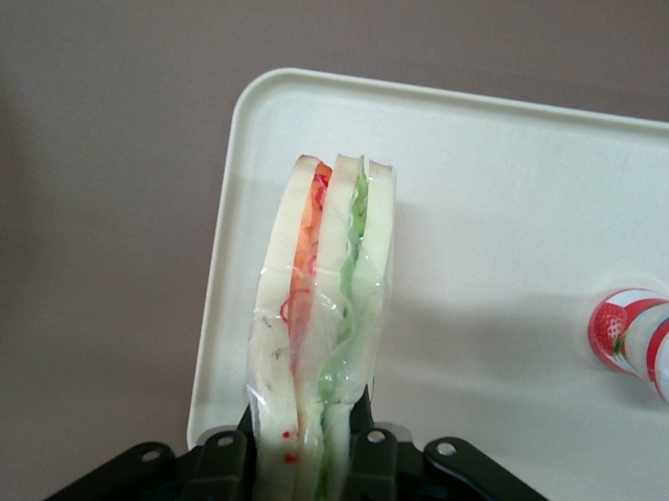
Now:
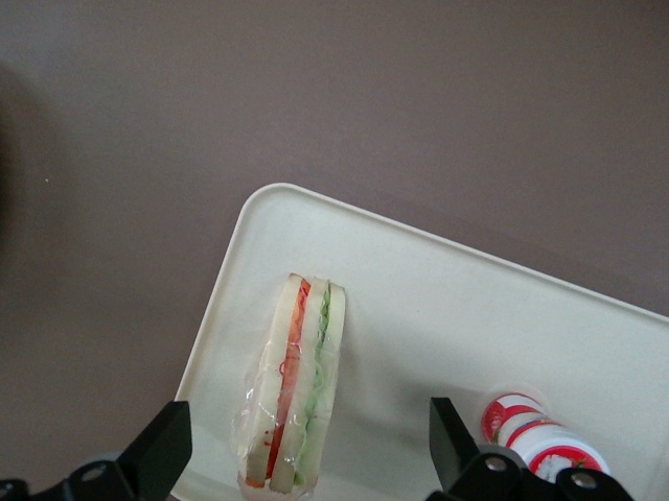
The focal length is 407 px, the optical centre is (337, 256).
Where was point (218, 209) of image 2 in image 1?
[205, 124]
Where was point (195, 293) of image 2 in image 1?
[197, 236]
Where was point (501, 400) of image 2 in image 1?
[612, 299]
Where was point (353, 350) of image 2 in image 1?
[406, 271]
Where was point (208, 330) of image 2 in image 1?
[221, 278]
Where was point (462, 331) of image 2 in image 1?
[545, 221]
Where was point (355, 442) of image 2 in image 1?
[428, 384]
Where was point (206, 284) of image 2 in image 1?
[208, 222]
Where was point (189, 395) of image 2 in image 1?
[213, 361]
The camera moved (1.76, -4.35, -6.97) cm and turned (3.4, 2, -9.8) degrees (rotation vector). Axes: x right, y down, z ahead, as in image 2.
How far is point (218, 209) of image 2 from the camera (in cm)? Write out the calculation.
Match in image 1: (205, 124)
Lens distortion: small
With the camera's turn undone = (205, 124) rotated by (-3.4, -2, 9.8) degrees = (214, 127)
Parallax in y = 127 − 209 = -82 px
Pixels from centre = 127 − 256 = -129 px
Depth = (focal length × move down − pixels from centre × move ahead) / parallax = (407 × (-4.35) − (-129) × (-6.97)) / (-82) = (-1770.45 − 899.13) / (-82) = -2669.58 / (-82) = 32.6 cm
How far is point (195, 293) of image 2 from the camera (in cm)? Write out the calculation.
Match in image 1: (197, 236)
Lens distortion: small
With the camera's turn undone = (197, 236) rotated by (-3.4, -2, 9.8) degrees = (185, 235)
Parallax in y = 235 − 293 = -58 px
Pixels from centre = 235 − 256 = -21 px
Depth = (focal length × move down − pixels from centre × move ahead) / parallax = (407 × (-4.35) − (-21) × (-6.97)) / (-58) = (-1770.45 − 146.37) / (-58) = -1916.82 / (-58) = 33.0 cm
